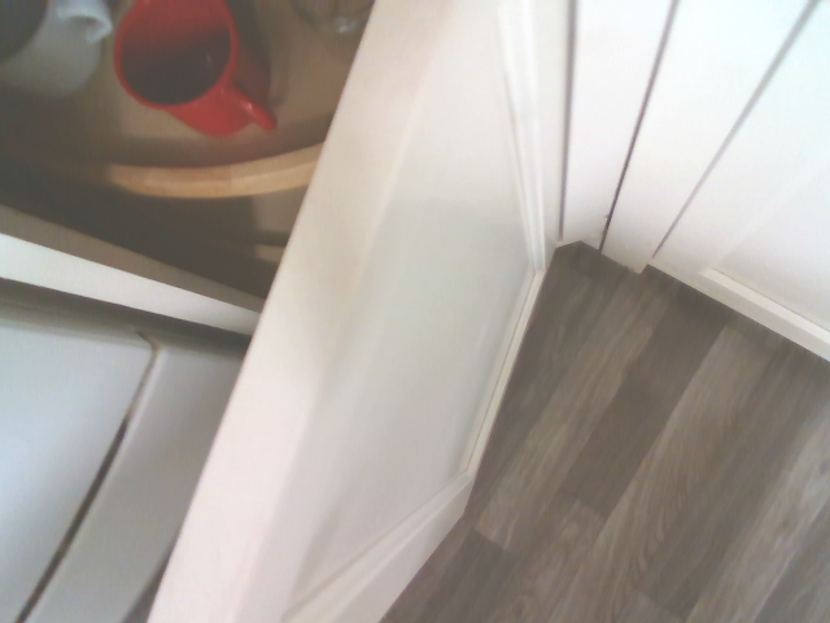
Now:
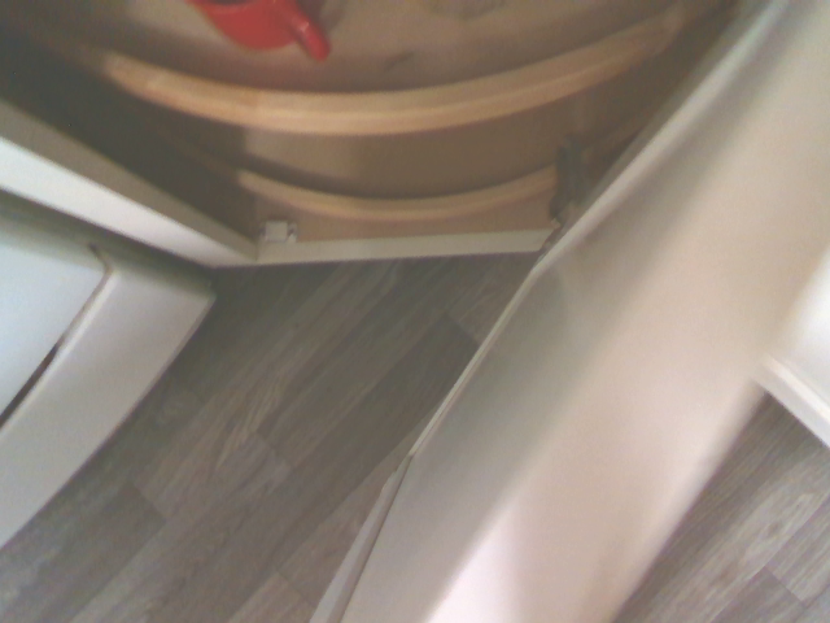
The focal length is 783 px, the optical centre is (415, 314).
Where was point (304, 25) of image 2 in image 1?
[248, 106]
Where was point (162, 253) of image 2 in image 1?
[205, 331]
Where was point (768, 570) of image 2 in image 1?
[827, 508]
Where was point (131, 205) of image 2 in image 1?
[155, 284]
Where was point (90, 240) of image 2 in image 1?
[138, 328]
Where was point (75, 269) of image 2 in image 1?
[125, 349]
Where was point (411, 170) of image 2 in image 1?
hidden
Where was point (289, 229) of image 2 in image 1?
hidden
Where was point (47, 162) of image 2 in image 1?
[74, 257]
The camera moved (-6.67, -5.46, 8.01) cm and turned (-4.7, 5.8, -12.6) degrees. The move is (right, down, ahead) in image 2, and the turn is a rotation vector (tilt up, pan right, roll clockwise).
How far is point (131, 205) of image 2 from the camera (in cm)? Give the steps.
Match in image 1: (155, 284)
Lens distortion: small
Corrected for the turn = (155, 284) rotated by (4.7, -5.8, 12.6) degrees = (82, 149)
Parallax in y = 149 - 205 = -56 px
Pixels from centre = 149 - 314 = -165 px
Depth = (focal length × move down - pixels from centre × move ahead) / parallax = (783 × (-5.46) - (-165) × 8.01) / (-56) = (-4275.18 - (-1321.65)) / (-56) = -2953.53 / (-56) = 52.7 cm
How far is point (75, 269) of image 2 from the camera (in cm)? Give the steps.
Match in image 1: (125, 349)
Lens distortion: small
Corrected for the turn = (125, 349) rotated by (4.7, -5.8, 12.6) degrees = (37, 209)
Parallax in y = 209 - 269 = -60 px
Pixels from centre = 209 - 314 = -105 px
Depth = (focal length × move down - pixels from centre × move ahead) / parallax = (783 × (-5.46) - (-105) × 8.01) / (-60) = (-4275.18 - (-841.05)) / (-60) = -3434.13 / (-60) = 57.2 cm
